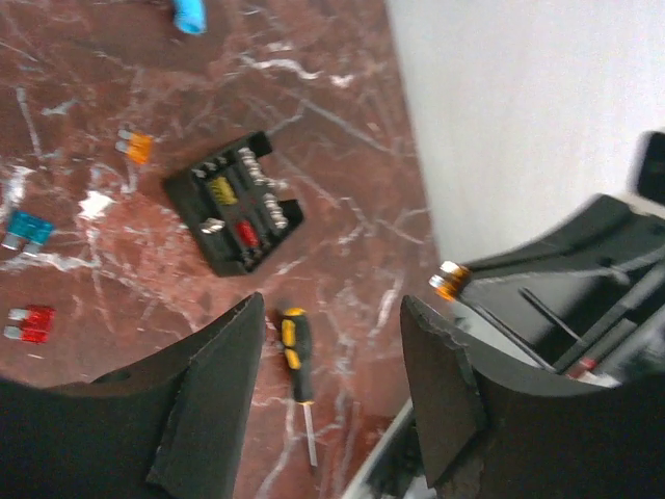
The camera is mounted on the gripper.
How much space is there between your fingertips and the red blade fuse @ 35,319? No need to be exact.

159 mm

